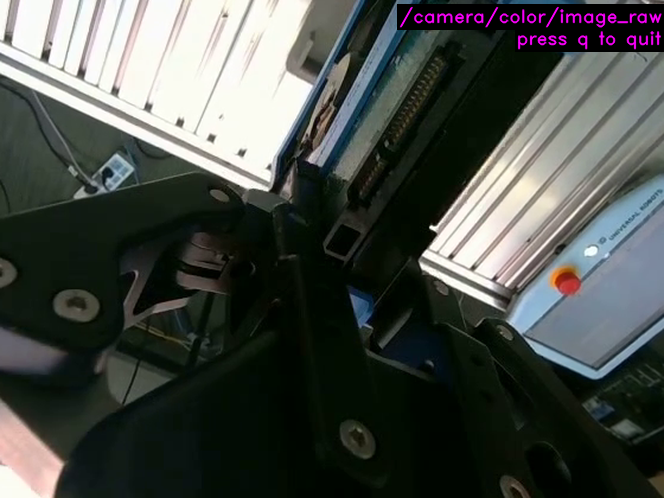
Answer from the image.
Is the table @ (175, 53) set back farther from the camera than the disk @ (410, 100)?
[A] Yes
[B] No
A
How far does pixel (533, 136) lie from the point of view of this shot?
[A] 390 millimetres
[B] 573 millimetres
B
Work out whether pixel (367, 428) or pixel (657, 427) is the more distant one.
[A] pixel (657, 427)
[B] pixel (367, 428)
A
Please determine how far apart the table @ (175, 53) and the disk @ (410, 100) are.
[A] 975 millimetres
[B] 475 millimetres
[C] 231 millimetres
B
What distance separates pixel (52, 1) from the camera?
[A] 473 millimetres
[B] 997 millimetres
A
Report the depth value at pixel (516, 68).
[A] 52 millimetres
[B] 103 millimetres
B
